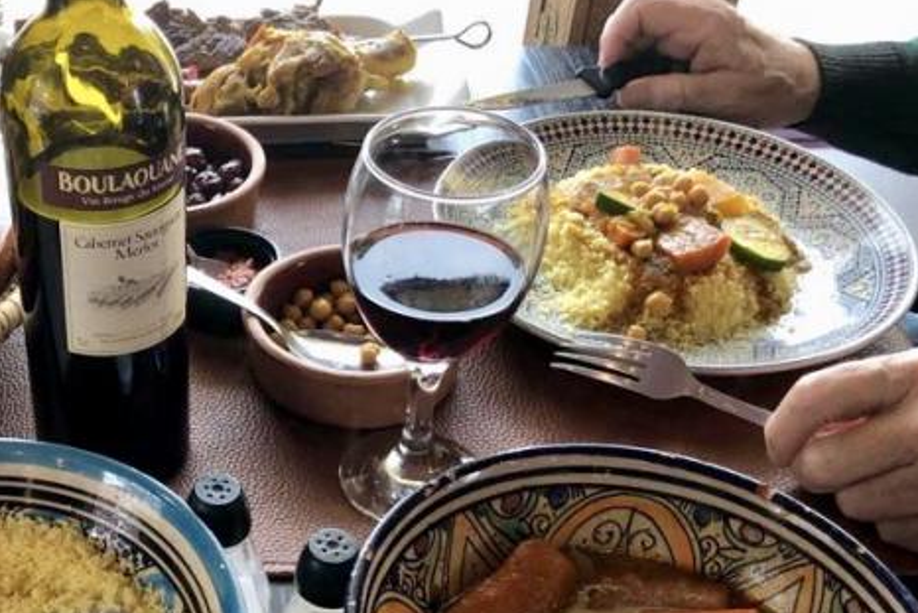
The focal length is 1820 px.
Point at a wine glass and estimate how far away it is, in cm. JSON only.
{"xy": [438, 269], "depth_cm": 73.9}
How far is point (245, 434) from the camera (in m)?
0.81
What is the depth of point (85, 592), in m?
0.69
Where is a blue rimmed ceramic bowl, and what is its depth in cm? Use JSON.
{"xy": [682, 539], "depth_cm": 69.7}
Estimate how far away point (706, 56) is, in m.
1.03
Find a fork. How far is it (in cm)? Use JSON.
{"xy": [647, 371], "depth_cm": 81.4}
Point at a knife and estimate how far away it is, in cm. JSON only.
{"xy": [588, 81], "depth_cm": 104.4}
